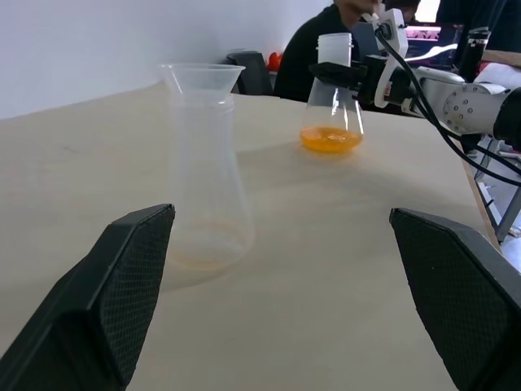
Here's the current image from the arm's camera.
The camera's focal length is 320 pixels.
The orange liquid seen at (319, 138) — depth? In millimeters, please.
442 mm
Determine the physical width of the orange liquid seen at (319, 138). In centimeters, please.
3.4 cm
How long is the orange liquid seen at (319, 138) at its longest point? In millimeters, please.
83 mm
